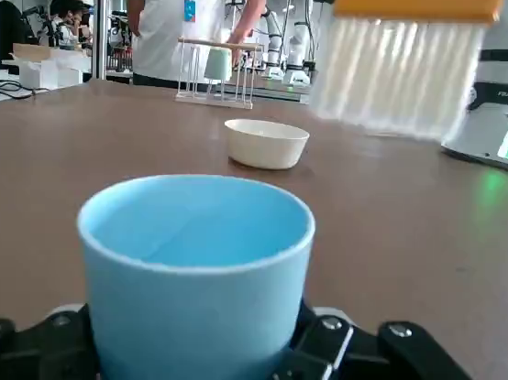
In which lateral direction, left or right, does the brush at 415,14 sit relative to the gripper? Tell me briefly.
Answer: Pretty sure it's right.
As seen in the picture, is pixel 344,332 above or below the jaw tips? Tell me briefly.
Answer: In the picture, pixel 344,332 is below the jaw tips.
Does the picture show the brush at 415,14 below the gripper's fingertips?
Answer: No.
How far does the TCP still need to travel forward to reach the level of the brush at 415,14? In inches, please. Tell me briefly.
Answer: Around 3.5 inches forward.
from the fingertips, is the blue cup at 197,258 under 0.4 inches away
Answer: no
